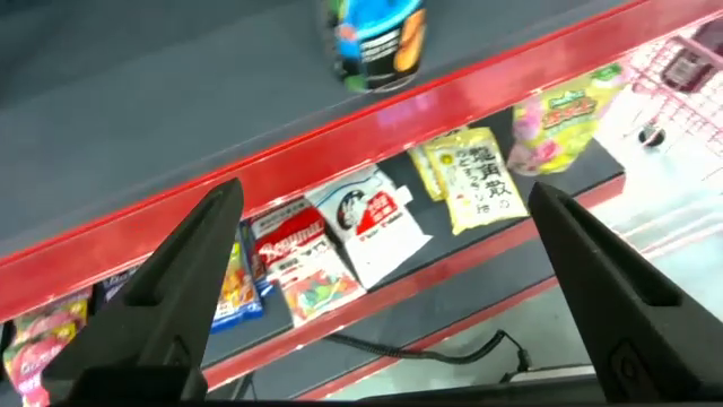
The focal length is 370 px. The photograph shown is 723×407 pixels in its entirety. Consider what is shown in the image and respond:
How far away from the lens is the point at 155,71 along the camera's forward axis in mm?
295

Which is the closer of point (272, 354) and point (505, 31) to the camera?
point (505, 31)

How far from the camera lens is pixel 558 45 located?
0.844 ft

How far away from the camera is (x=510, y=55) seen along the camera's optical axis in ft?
0.828

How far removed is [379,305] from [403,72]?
0.470m

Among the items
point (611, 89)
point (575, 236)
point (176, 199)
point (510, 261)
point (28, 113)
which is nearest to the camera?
point (575, 236)

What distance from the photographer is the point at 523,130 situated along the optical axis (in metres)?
0.587

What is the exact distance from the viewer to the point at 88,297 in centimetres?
64.1

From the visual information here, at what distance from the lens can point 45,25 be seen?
356 millimetres

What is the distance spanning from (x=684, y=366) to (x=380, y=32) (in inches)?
7.65

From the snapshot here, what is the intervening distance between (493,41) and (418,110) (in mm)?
70

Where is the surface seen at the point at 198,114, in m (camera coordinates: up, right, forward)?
(0.069, -0.115, 0.261)

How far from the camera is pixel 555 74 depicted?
0.881 ft

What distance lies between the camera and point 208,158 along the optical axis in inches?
9.41

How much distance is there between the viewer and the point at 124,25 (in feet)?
1.099

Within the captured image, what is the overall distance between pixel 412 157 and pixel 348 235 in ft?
0.672

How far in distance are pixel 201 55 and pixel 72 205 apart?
0.481 feet

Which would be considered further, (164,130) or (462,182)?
(462,182)

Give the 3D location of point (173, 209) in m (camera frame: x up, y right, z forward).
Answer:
(0.001, -0.121, 0.238)

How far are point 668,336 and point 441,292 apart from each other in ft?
3.130

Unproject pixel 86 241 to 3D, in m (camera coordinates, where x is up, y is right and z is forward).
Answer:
(-0.018, -0.173, 0.232)

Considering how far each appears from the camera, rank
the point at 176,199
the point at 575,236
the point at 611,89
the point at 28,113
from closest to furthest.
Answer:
the point at 575,236
the point at 176,199
the point at 28,113
the point at 611,89

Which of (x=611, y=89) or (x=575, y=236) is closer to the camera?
(x=575, y=236)
